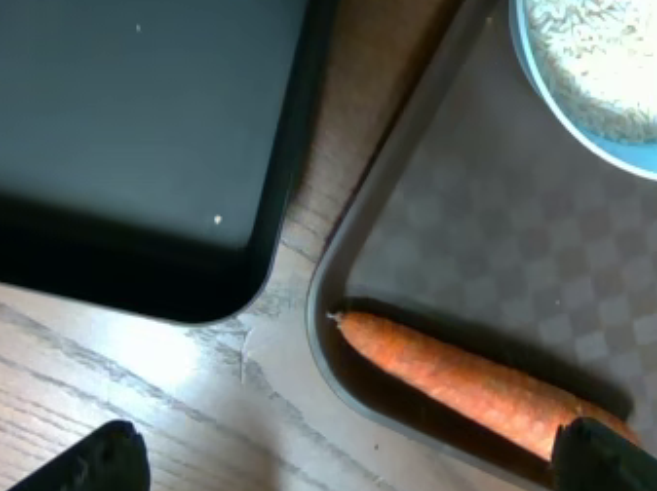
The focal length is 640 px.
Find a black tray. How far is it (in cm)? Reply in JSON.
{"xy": [22, 51], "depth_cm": 21.9}
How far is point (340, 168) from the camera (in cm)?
23.7
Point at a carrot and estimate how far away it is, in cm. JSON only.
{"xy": [521, 406], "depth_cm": 23.4}
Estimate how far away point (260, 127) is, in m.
0.228
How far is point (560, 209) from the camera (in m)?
0.242
